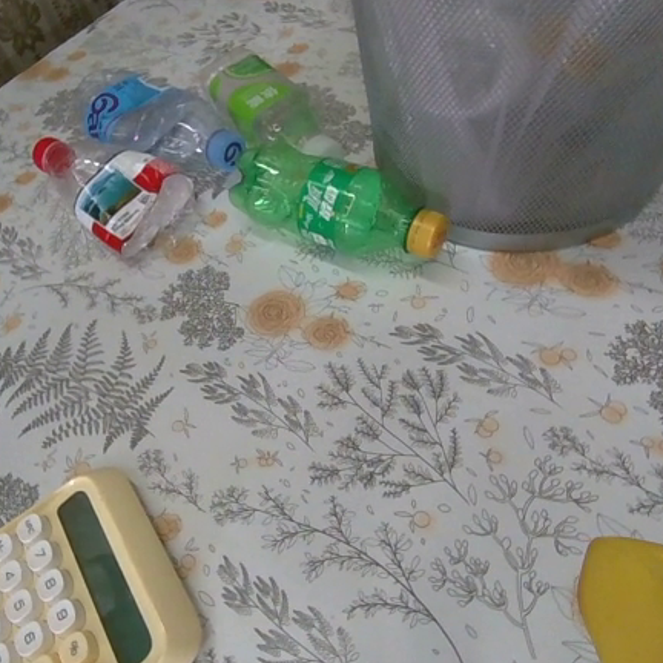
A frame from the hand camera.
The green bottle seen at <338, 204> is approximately 5.6 cm in width.
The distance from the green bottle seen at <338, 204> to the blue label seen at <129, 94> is 26.2 cm.
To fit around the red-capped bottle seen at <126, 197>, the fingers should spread 7.2 cm.
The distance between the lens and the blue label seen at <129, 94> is 54.0 cm.
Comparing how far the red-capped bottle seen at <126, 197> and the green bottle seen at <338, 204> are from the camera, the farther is the red-capped bottle.
